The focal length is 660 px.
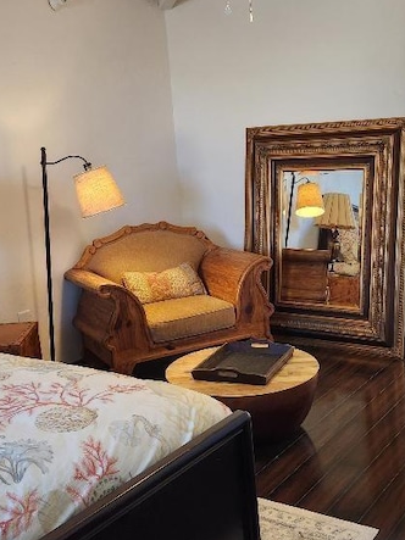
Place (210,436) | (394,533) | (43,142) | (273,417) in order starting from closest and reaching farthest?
(210,436), (394,533), (273,417), (43,142)

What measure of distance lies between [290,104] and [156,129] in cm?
109

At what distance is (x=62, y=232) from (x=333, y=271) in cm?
193

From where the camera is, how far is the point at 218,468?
202 cm

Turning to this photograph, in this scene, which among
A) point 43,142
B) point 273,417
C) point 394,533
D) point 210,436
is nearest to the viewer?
point 210,436

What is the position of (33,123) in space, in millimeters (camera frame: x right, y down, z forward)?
(-1063, -921, 4382)

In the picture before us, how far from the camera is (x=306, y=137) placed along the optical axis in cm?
482

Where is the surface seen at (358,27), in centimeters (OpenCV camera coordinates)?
(105, -163, 452)

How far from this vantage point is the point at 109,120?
4902 mm

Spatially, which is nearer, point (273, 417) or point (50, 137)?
point (273, 417)

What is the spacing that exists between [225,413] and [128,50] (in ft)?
11.8

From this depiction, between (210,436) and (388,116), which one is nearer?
(210,436)

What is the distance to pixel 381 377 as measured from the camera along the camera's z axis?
13.7ft

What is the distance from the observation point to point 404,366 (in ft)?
14.2

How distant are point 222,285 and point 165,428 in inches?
110

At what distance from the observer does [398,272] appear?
448 cm

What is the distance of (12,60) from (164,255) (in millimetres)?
1624

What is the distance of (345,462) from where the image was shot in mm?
3068

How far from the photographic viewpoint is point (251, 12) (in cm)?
495

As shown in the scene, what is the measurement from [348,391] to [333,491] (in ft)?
3.99

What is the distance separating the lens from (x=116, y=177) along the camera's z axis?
499 centimetres

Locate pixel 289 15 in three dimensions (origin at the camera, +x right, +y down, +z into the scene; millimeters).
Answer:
(628, -1803, 4809)

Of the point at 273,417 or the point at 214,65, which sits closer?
the point at 273,417
